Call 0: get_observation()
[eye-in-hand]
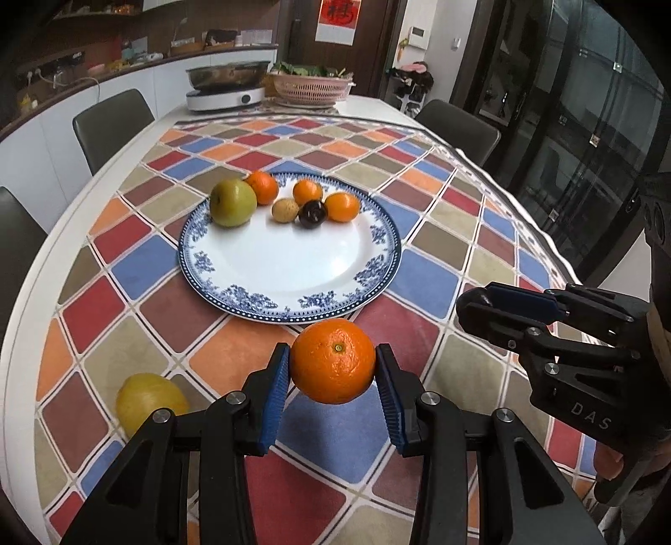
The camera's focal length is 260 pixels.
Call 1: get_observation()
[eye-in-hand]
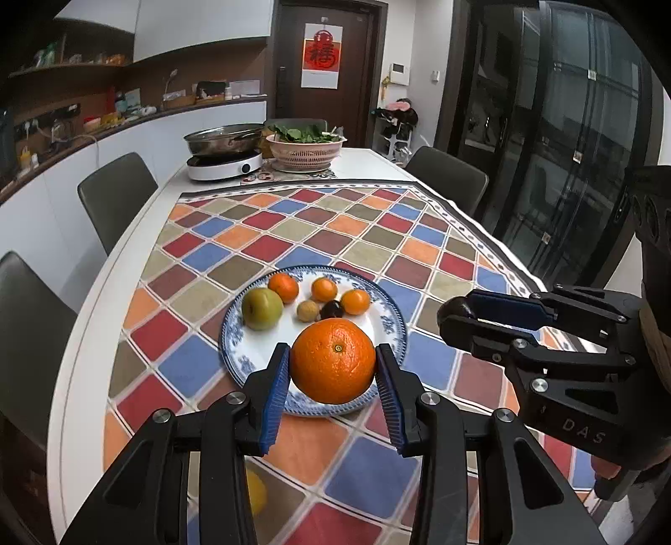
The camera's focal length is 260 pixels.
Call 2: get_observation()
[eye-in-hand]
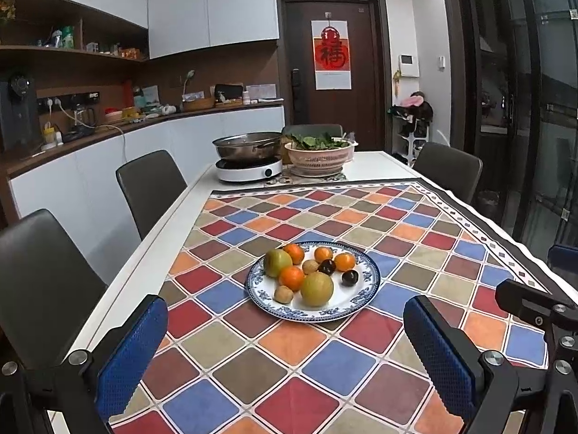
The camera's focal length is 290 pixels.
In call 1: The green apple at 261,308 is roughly 5 cm across.
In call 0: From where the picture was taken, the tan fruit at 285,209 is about 24 cm away.
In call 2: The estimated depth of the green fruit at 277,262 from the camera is 46 cm.
